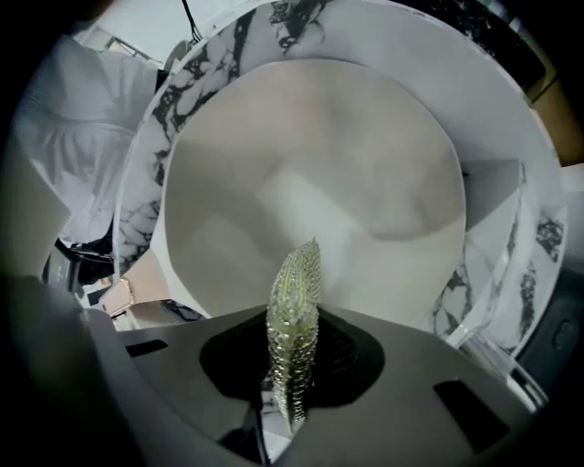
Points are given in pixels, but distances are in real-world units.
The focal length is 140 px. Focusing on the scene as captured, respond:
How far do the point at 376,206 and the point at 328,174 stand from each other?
7.8 cm

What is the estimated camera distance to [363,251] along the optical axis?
186 millimetres

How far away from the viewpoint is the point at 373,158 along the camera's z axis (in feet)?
0.49

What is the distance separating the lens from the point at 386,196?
0.522 feet

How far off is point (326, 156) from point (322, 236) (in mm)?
113

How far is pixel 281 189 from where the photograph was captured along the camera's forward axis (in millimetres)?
201

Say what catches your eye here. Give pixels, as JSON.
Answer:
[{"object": "greenish mesh scrubber", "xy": [294, 311]}, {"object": "marble sink wall", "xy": [146, 137]}]

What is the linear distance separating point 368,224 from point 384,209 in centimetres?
3.1

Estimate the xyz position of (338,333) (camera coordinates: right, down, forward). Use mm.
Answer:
(25, 55, 66)

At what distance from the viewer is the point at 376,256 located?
18.0 centimetres

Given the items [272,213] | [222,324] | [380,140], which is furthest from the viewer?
[272,213]

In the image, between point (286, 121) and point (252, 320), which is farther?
point (286, 121)

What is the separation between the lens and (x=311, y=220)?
20.3cm

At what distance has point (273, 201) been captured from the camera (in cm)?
20.8

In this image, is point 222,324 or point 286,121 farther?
point 286,121

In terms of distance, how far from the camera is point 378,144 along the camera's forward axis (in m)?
0.14

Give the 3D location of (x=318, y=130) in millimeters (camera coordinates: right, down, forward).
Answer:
(32, -140, 158)

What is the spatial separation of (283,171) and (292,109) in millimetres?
88
